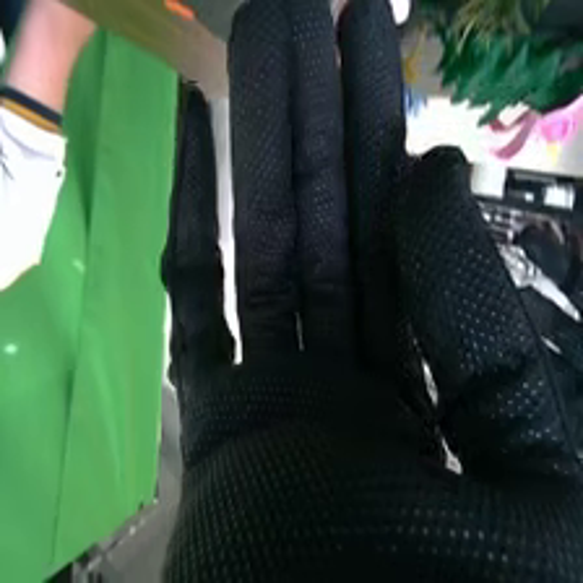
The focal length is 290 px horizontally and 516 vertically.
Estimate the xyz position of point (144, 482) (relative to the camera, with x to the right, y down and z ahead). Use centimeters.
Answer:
(-69.5, 50.5, 135.5)

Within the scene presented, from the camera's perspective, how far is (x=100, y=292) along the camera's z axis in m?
1.12

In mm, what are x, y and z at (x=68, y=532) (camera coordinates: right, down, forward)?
(-879, 533, 1137)

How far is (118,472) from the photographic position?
1.25 metres

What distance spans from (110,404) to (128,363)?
0.11 meters

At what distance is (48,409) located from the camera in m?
1.05

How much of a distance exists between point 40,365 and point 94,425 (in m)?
0.23

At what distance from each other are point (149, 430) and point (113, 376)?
238mm

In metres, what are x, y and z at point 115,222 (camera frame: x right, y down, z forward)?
(-0.691, -0.146, 1.131)

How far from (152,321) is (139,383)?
0.534ft

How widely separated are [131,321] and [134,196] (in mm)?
293

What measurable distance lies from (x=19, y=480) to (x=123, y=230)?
59.0 cm

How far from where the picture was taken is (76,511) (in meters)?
1.15

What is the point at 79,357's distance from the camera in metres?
1.09

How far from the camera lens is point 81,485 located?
115.1 cm

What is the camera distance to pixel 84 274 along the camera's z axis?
3.525ft

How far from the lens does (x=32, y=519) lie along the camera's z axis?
41.28 inches

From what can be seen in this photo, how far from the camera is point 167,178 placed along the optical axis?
126.6 centimetres
